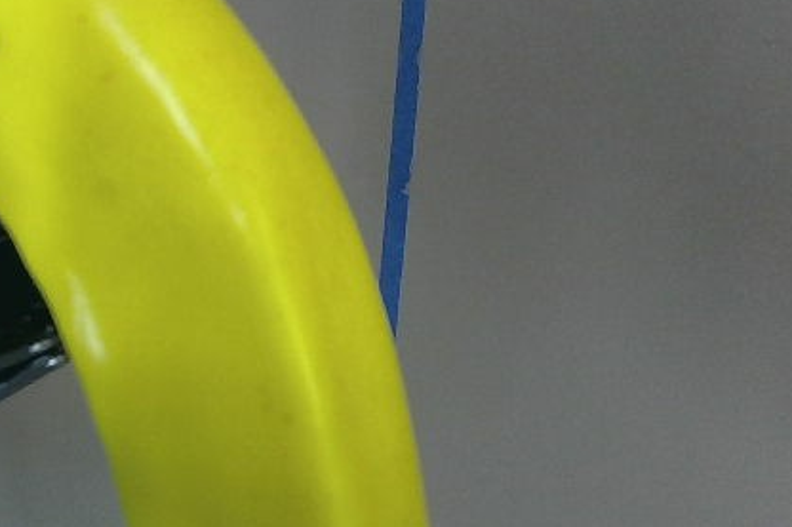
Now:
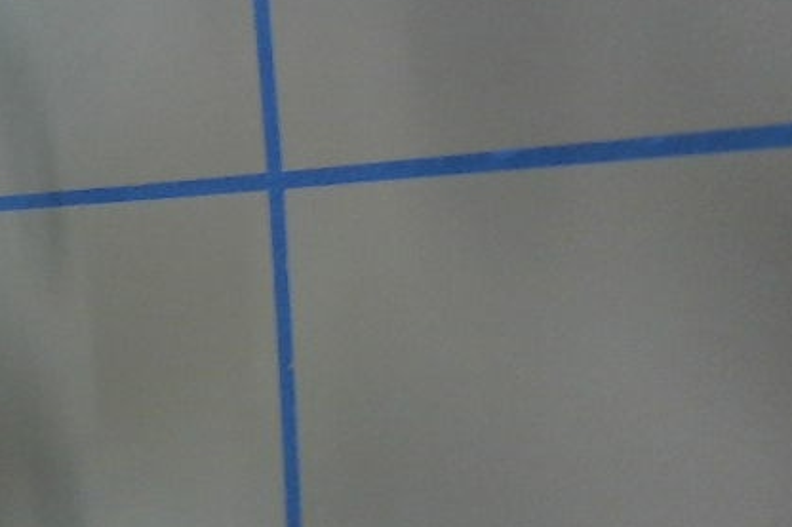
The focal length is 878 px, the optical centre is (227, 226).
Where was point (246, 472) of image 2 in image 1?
hidden
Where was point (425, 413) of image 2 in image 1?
[579, 269]
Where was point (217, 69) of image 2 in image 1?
out of view
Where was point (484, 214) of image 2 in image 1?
[721, 11]
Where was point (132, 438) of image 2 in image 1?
hidden
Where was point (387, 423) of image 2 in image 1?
[523, 277]
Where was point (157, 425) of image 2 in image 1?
hidden
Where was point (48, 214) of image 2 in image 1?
out of view
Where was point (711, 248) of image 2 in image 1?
out of view
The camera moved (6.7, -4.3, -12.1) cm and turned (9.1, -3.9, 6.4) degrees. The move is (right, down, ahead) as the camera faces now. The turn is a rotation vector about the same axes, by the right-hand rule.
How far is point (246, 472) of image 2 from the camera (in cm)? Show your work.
Same point in image 1: hidden, so can't triangulate
Estimated depth ≈ 51.6 cm
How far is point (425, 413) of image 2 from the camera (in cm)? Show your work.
Same point in image 1: (579, 269)
Lens distortion: small
With the camera's turn undone = (579, 269) rotated by (-9.1, 3.9, -6.4) degrees = (668, 369)
Parallax in x = 668 - 425 = 243 px
Pixels from centre = 668 - 227 = 441 px
Depth = (focal length * move right - pixels from centre * move ahead) / parallax = (878 * 6.7 - 441 * (-12.1)) / 243 = (5882.6 - (-5336.1)) / 243 = 11218.7 / 243 = 46.2 cm
